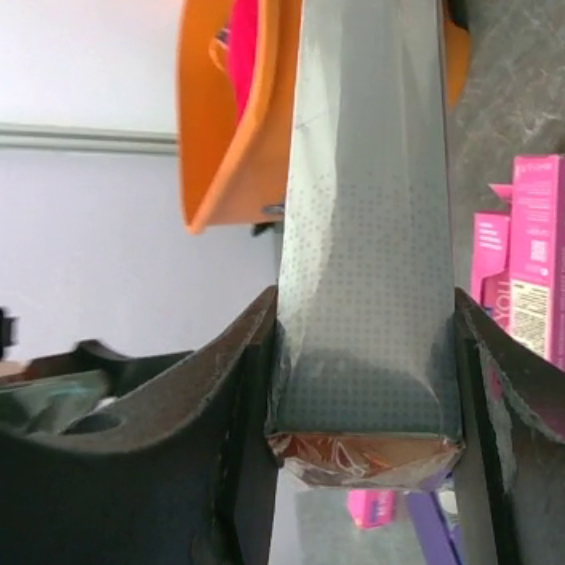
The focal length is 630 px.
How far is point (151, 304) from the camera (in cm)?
95.3
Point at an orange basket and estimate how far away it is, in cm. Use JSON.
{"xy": [234, 167], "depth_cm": 48.7}
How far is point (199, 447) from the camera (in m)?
0.063
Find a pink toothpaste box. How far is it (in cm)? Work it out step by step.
Location: (372, 508)
Edges: (348, 508), (394, 508)
Size in pixels = 394 - 348 = 46 px
Actual size ≈ 4.5 cm
Depth = focal length · actual size / size in pixels = 630 · 4.5 / 46 = 61.6 cm
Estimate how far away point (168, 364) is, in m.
0.467
